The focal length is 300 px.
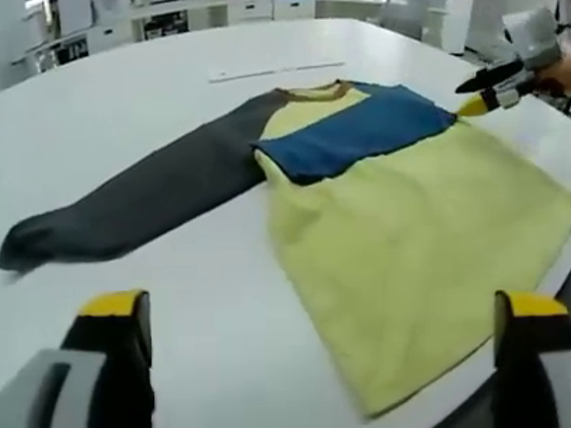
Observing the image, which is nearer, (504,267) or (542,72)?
(504,267)

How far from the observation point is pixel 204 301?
0.206 meters

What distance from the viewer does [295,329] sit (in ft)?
0.625

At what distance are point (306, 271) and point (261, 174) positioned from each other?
12.4cm

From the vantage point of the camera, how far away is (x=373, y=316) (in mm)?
193

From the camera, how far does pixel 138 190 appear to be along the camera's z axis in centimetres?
28.8

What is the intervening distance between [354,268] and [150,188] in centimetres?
21.5

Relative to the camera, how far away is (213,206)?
274mm

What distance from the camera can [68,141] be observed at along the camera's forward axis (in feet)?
1.222

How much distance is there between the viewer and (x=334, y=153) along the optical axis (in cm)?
31.7

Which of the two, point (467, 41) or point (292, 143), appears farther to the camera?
point (467, 41)

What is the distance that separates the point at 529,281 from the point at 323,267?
0.188 meters

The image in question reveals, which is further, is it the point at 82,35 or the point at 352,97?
the point at 82,35

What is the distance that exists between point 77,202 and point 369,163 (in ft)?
1.087

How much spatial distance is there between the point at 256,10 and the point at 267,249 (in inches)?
97.17

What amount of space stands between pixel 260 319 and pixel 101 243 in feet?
0.526

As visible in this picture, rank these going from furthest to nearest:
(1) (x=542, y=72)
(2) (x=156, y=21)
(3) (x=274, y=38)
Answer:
(2) (x=156, y=21) > (3) (x=274, y=38) > (1) (x=542, y=72)

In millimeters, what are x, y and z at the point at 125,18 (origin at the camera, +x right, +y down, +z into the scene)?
(-1286, -1397, 1647)

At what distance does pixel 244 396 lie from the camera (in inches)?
6.19

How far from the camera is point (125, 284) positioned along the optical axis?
212mm

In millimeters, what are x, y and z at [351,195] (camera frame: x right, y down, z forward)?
(63, -17, 276)

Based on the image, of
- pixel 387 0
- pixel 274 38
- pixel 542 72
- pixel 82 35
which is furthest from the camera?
pixel 387 0

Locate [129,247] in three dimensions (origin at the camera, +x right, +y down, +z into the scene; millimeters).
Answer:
(-139, 34, 238)
